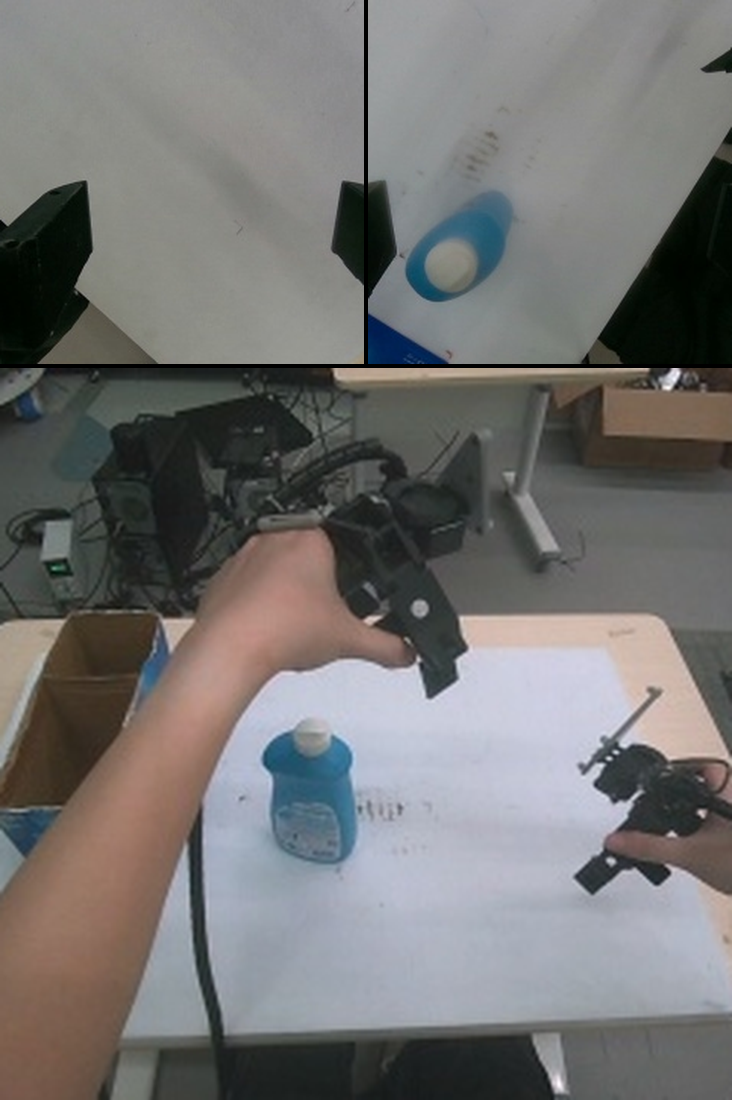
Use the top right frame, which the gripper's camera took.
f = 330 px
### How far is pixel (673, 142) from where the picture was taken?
40.5 cm.

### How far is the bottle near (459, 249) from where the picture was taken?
19.9 cm.

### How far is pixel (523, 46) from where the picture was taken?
38.1 cm.

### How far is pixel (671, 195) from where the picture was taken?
40.9 cm.

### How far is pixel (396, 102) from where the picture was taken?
37.0 cm.

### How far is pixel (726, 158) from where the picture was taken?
114.9 cm.

